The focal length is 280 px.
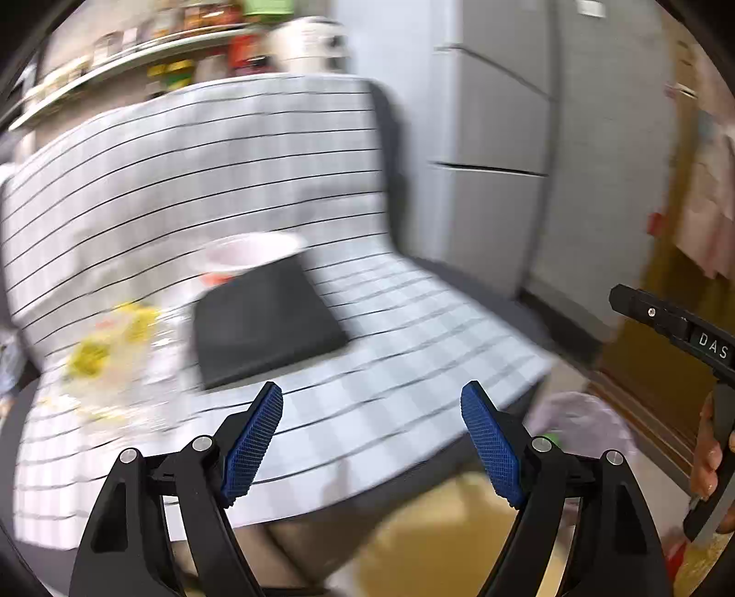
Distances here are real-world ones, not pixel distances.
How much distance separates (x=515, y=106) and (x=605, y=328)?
0.806 m

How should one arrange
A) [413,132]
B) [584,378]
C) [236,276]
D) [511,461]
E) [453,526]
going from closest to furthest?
[511,461] < [453,526] < [236,276] < [413,132] < [584,378]

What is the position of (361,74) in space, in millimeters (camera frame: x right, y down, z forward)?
(-24, -661, 579)

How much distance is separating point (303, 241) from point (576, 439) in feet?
2.311

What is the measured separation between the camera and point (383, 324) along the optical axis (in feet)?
1.076

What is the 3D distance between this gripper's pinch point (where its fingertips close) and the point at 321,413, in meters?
0.112

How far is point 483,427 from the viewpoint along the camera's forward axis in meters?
0.088

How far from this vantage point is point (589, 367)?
85.3 centimetres

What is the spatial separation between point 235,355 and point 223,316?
0.046 m

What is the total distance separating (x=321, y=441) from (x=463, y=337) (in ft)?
0.622

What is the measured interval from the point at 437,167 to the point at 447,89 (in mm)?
176

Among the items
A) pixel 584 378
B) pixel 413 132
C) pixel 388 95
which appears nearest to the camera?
pixel 388 95

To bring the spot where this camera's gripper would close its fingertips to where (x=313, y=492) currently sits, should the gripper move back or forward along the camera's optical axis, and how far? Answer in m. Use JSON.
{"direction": "forward", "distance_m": 0.034}

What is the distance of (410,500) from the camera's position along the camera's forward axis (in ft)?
0.643

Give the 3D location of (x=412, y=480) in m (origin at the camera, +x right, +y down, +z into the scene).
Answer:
(0.032, 0.126, 0.184)

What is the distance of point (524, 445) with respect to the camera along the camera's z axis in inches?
2.75

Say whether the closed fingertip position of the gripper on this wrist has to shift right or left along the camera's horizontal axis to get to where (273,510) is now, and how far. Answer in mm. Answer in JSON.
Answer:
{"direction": "left", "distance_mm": 64}

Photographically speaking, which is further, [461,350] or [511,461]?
[461,350]

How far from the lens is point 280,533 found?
141mm

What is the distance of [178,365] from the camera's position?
0.262 m

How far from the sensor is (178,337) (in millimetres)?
310

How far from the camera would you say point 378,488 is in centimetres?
17.4

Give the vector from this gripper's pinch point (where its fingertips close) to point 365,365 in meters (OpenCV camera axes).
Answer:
(-0.004, 0.016, 0.142)

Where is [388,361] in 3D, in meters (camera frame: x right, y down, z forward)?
(0.018, 0.048, 0.276)

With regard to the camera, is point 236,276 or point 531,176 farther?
point 531,176

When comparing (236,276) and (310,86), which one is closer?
(236,276)

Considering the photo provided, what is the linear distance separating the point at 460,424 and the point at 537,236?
97.8cm
